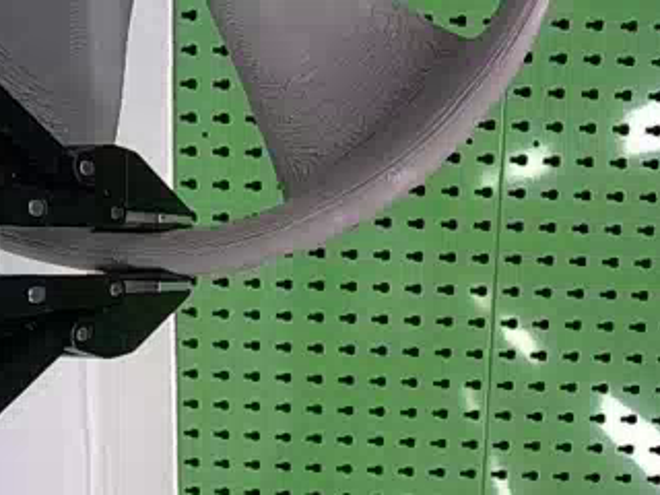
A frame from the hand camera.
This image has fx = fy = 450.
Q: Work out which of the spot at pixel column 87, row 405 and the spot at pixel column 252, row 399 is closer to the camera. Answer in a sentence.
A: The nearer to the camera, of the spot at pixel column 87, row 405 and the spot at pixel column 252, row 399, is the spot at pixel column 87, row 405.
